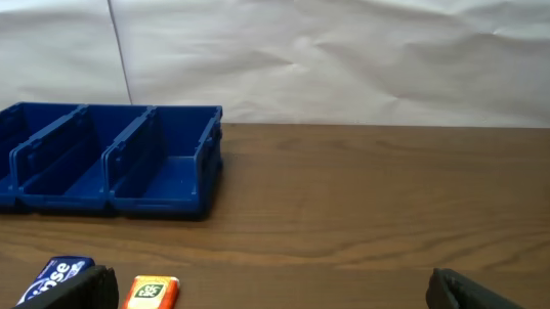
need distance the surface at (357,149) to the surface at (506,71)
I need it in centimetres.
Roughly 29.3cm.
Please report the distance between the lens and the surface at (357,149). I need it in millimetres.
I'd estimate 538mm.
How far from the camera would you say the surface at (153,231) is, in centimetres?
Its depth is about 36.2cm.
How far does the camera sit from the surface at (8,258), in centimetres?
Roughly 32.6cm.
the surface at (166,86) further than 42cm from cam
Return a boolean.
true
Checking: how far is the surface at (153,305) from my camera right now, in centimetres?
Roughly 26.2cm.
